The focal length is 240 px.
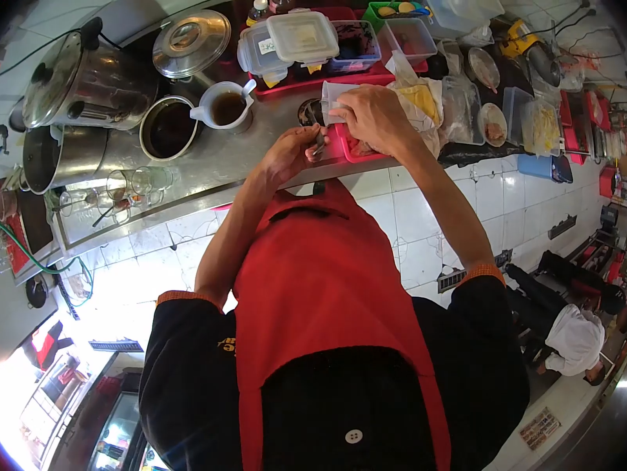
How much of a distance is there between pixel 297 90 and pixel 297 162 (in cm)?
44.7

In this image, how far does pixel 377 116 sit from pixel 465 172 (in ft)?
5.740

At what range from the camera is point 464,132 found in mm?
688

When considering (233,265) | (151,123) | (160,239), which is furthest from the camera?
(160,239)

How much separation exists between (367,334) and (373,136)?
0.274 meters

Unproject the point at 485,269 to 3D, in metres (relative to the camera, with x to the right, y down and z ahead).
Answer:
(0.279, 0.055, 0.319)

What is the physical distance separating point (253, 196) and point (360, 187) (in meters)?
1.352

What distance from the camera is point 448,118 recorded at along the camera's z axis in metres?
0.585

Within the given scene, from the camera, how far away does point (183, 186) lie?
69.3cm

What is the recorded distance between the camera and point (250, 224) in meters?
0.422

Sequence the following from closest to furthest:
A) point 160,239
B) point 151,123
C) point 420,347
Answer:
point 420,347
point 151,123
point 160,239

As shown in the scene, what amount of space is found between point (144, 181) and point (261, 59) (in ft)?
1.646

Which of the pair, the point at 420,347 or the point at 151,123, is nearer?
the point at 420,347

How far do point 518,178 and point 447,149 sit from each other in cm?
194.1

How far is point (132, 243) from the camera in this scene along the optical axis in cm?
146.7

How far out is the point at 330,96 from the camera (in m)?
0.386

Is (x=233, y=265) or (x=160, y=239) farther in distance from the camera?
(x=160, y=239)

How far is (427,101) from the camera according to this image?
0.500 m

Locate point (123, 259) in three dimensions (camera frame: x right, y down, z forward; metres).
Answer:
(-1.539, 0.193, 1.511)

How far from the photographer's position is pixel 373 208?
1.709m

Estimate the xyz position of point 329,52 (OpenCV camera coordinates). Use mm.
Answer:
(35, -415, 431)

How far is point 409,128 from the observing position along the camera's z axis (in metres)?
0.319

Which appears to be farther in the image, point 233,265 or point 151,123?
point 151,123
